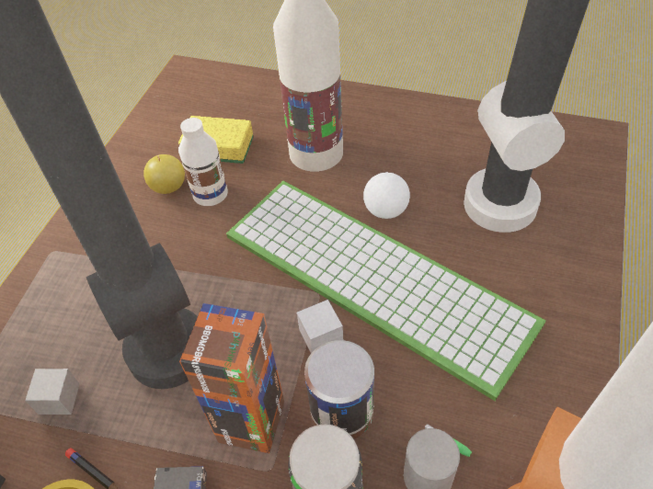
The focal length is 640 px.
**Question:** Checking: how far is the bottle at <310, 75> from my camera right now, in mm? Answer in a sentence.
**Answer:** As far as I can tell, the bottle at <310, 75> is 869mm from the camera.

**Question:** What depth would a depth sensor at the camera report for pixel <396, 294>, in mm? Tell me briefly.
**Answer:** Looking through the camera, pixel <396, 294> is about 837mm away.

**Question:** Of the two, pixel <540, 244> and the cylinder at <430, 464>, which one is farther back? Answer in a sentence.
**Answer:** From the camera's viewpoint, the farther of pixel <540, 244> and the cylinder at <430, 464> is pixel <540, 244>.

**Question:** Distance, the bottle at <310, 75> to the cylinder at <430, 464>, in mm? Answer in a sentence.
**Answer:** The bottle at <310, 75> and the cylinder at <430, 464> sit about 522mm from each other.

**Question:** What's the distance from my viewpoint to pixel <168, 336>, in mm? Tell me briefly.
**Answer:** The distance from the camera to pixel <168, 336> is 742mm.

